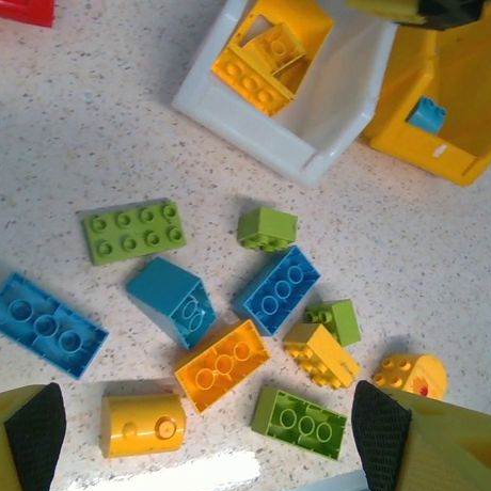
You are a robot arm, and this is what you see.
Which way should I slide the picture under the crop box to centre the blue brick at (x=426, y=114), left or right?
left
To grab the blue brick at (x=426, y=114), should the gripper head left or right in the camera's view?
right
